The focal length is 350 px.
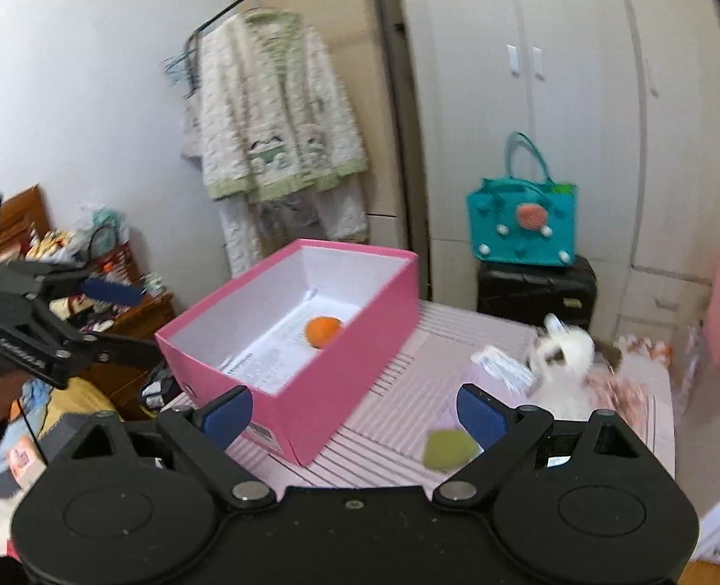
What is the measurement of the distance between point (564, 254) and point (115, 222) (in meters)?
1.520

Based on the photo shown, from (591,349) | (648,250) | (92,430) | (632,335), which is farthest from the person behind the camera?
(632,335)

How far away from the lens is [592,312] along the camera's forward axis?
0.810 meters

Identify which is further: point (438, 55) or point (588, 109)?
point (438, 55)

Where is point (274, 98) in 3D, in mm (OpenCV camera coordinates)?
(-259, -603, 941)

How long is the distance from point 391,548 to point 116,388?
1.283m

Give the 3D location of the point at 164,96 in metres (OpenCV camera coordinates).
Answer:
(-0.845, -0.874, 1.187)

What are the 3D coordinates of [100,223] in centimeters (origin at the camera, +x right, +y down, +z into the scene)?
(-96.6, -27.4, 103.3)

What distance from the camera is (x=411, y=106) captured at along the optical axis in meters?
1.145

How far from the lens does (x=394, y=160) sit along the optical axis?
1.252 metres

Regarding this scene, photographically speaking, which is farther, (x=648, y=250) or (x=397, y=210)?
(x=397, y=210)

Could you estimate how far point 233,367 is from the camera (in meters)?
0.461

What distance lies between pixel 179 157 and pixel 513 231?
138.5 centimetres

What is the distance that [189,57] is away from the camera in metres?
1.121

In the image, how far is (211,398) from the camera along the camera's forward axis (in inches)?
13.36

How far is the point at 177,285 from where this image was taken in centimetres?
148.0

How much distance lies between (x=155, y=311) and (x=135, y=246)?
16.90 inches

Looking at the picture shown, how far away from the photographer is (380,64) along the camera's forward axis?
1082 millimetres

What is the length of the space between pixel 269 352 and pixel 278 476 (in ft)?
0.680

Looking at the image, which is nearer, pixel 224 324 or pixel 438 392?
pixel 438 392

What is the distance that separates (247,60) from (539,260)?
1.029 meters

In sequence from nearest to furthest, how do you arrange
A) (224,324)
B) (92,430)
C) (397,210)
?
1. (92,430)
2. (224,324)
3. (397,210)

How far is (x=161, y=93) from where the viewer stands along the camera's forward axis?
3.825 feet
